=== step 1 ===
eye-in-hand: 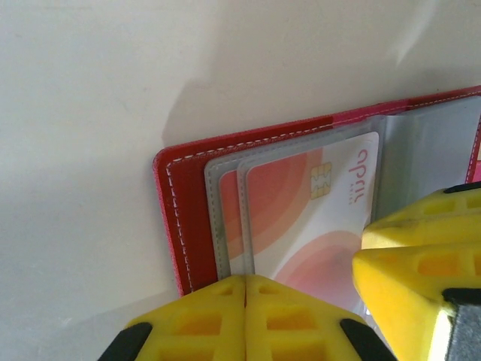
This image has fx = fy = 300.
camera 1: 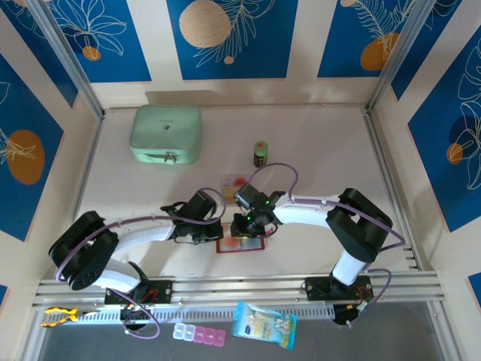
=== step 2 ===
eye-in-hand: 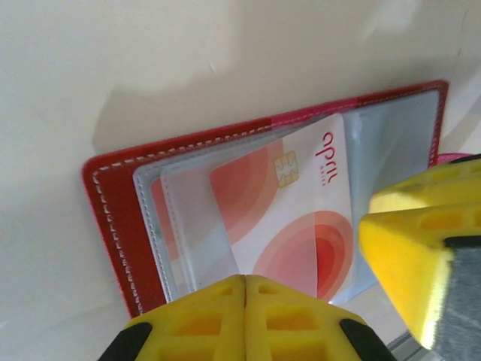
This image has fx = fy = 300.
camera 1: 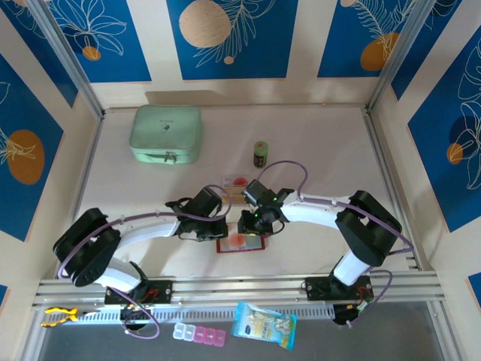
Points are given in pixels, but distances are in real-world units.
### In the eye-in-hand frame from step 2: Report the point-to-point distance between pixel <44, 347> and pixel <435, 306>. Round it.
~4 inches

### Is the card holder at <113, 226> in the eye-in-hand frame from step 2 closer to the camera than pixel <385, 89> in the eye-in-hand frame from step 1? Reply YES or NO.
YES

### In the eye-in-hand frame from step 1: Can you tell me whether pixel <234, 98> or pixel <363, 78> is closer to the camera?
Pixel <234, 98>

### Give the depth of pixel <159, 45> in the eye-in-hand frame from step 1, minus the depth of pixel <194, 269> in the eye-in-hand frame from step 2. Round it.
-1 inch

